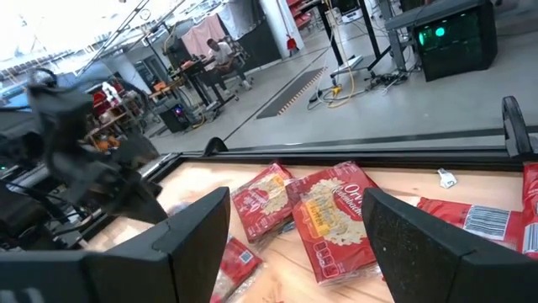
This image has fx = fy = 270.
Horizontally, the red bag near (325, 194) is offset from the gripper to the right.
With the gripper as reference, the packet near (262, 204) sits to the left.
To point right at the packet near (262, 204), the image-frame shift for the gripper is down.
